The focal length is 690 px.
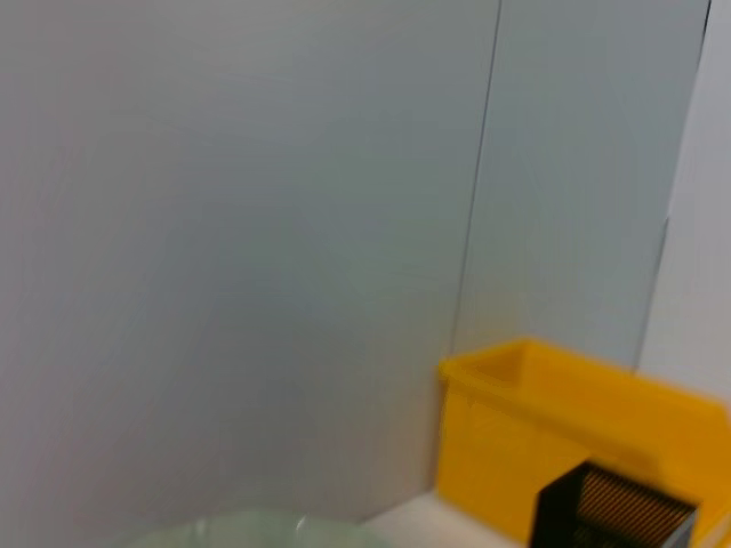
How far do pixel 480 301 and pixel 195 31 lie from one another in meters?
0.351

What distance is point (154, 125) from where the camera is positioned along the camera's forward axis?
1.183 ft

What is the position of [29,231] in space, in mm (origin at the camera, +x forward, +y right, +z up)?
(331, -155, 21)

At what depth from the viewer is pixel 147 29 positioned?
1.137ft

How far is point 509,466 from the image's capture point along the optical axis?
559 mm

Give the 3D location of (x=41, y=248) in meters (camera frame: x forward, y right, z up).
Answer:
(0.337, -0.152, 0.014)

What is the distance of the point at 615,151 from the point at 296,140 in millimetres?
429

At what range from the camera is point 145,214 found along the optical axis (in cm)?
36.9

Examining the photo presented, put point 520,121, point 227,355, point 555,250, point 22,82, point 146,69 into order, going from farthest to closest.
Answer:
point 555,250 > point 520,121 > point 227,355 > point 146,69 > point 22,82

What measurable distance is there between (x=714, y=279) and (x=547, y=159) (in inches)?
13.43

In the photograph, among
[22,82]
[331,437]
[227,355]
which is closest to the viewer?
[22,82]

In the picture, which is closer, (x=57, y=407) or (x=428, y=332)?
(x=57, y=407)

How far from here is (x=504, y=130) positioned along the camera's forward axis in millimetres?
578

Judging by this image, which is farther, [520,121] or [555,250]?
[555,250]

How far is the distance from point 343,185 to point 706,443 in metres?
0.371

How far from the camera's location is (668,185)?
0.844 m

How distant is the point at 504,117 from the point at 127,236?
0.337 meters

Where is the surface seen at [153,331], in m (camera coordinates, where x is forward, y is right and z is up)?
(0.390, -0.114, -0.031)

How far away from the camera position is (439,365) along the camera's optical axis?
0.592 metres

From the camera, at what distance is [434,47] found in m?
0.494

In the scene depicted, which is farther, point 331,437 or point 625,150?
point 625,150

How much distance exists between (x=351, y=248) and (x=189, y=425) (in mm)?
159

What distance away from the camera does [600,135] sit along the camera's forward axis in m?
0.696
